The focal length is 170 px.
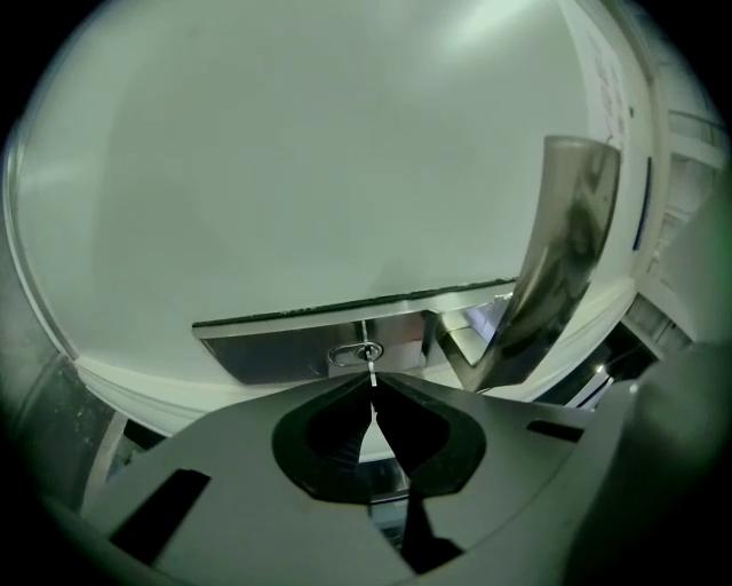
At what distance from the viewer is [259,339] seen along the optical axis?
0.325ft

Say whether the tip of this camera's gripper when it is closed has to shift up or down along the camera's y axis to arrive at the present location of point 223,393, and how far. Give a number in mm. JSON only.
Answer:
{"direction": "down", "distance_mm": 50}

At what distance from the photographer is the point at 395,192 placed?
7.4 cm

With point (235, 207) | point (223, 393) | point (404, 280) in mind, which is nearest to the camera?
point (235, 207)

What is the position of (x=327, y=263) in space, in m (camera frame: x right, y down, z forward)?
(-0.020, -0.014, 0.087)

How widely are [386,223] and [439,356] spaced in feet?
0.39

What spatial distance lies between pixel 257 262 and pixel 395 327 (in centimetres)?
8.8

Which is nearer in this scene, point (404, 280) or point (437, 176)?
point (437, 176)

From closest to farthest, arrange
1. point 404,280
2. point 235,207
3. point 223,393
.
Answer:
point 235,207
point 404,280
point 223,393

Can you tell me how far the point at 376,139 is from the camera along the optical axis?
0.199ft

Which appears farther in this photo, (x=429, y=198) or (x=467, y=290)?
(x=467, y=290)

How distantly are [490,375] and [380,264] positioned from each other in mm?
101

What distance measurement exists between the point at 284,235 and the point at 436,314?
0.320 ft

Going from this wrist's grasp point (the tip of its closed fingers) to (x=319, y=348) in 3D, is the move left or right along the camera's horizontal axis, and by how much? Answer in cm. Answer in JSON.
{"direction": "left", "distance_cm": 4.0}

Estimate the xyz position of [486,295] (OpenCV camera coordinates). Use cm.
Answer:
(8.4, 0.3, 10.7)

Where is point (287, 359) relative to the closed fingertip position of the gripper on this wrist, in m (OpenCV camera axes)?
(-0.065, -0.004, 0.003)

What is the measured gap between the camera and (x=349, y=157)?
0.06 m

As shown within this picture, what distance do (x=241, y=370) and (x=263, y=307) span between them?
0.07 meters

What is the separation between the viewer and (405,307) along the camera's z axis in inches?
4.09

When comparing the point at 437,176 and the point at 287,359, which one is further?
the point at 287,359

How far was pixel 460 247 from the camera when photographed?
0.308 feet

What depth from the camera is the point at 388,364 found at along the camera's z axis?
13.2 centimetres

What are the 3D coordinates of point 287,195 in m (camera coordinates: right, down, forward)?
(-0.035, -0.043, 0.067)

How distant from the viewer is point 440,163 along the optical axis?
6.9 cm

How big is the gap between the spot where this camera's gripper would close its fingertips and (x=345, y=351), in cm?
2.6

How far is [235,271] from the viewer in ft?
0.26

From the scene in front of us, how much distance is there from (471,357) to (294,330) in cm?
12.0
